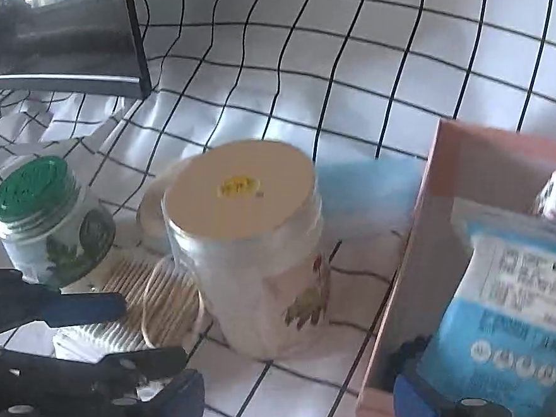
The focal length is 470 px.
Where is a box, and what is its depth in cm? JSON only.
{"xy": [503, 168], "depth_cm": 27.9}
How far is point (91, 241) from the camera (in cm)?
30.3
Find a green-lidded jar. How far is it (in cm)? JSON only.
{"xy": [55, 228], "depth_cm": 27.9}
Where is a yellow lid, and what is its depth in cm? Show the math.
Position in the image: (244, 188)
Opposite edges: (163, 205), (314, 175)
Apparent size = sqrt((314 - 163)^2 + (205 - 175)^2) = 154 px
Actual size ≈ 7.0 cm
Depth = focal length * actual size / apparent size = 470 * 7.0 / 154 = 21.4 cm
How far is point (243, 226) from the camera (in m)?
0.194
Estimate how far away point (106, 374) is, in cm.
18.2
